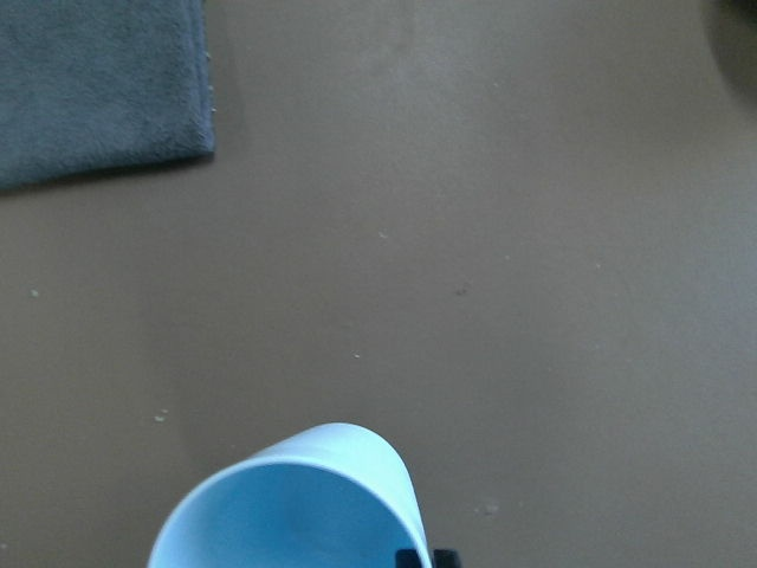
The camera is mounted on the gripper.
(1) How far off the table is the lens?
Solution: The camera is 24.8 centimeters above the table.
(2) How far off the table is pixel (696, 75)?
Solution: Relative to the table, the height of pixel (696, 75) is 0.0 centimeters.
